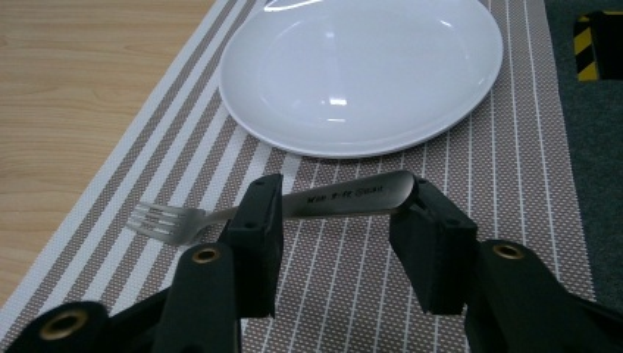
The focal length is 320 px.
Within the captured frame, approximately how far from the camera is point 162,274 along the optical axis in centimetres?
18.4

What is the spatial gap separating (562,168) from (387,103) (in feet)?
0.36

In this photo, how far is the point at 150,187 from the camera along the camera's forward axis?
0.719 feet

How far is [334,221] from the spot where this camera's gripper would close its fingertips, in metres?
0.07

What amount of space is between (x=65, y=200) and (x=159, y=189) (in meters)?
0.07

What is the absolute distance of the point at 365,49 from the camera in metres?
0.25

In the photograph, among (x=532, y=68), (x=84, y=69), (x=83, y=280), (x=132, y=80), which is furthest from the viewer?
(x=84, y=69)

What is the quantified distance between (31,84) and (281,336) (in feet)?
1.14

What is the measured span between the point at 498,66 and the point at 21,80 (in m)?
0.43

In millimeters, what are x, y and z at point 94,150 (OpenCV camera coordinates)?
(-169, -20, 248)

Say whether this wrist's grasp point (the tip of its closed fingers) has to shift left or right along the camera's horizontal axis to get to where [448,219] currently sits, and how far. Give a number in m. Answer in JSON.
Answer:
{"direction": "right", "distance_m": 0.023}

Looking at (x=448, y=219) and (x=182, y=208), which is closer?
(x=448, y=219)

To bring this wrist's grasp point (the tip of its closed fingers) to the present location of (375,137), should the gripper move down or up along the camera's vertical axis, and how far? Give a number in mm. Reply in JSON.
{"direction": "up", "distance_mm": 31}

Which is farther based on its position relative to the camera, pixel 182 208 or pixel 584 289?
pixel 182 208

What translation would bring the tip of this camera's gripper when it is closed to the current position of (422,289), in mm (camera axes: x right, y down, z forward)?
(19, 21, -33)

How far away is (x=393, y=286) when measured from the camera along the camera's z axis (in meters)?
0.16

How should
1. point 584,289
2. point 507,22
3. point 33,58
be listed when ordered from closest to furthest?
1. point 584,289
2. point 507,22
3. point 33,58

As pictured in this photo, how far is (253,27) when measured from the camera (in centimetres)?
27.1

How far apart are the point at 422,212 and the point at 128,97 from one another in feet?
0.93

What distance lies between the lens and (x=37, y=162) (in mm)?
252

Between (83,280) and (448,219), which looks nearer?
(448,219)

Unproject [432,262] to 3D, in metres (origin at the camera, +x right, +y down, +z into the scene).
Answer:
(0.028, 0.020, 0.074)

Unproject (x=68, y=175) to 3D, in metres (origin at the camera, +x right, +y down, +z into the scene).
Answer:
(-0.183, 0.000, 0.239)

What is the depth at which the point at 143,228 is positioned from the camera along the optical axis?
0.20 meters

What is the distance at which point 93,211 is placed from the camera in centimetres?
21.7

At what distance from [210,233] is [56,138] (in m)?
0.18

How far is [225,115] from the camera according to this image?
0.805ft
